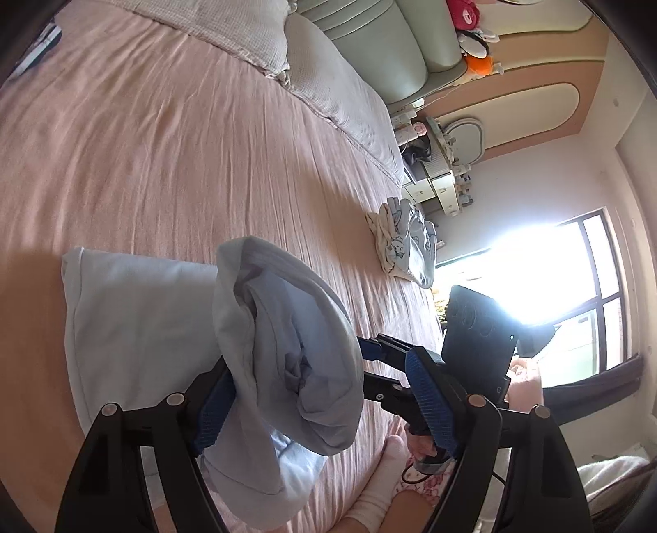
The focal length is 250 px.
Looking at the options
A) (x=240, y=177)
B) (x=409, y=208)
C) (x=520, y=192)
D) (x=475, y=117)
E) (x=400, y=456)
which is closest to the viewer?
(x=240, y=177)

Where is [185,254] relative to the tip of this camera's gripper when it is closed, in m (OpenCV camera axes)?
(-0.102, -0.053, 0.032)

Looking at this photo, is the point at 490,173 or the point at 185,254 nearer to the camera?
the point at 185,254

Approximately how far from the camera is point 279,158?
11.69 inches

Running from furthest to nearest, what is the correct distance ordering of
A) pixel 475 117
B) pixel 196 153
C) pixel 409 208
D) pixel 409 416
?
pixel 475 117 > pixel 409 208 > pixel 196 153 > pixel 409 416

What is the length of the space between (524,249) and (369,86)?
197.0 centimetres

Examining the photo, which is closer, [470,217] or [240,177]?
[240,177]

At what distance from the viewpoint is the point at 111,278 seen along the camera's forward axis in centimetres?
10.9

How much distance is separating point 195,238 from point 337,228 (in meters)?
0.24

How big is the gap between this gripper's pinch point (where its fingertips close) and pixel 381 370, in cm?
25.2

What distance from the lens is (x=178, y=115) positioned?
172 mm

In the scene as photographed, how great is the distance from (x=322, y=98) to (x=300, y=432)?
55.4 cm

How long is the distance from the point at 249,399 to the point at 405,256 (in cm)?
40.4

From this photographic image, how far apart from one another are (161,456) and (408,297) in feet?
1.96

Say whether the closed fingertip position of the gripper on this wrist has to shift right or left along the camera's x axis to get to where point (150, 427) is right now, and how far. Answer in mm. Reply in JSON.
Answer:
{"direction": "left", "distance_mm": 55}

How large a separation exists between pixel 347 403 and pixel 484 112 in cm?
183.5

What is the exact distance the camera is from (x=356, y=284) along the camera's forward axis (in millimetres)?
382

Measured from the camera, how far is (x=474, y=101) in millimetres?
1043

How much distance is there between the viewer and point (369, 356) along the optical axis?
0.23 metres

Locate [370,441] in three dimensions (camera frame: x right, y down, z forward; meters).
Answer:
(0.061, 0.225, 0.297)

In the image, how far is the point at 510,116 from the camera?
107.8 cm

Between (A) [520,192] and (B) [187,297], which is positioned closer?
(B) [187,297]

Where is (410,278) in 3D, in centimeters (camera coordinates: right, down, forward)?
(17.4, -0.5, 50.6)

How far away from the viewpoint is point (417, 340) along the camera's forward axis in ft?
1.91

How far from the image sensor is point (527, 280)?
5.963 ft

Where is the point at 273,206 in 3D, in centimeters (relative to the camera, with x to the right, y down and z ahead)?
(-5.7, -8.0, 26.2)

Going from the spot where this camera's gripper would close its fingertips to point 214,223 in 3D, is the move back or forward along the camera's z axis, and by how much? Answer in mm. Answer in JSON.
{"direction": "forward", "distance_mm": 61}
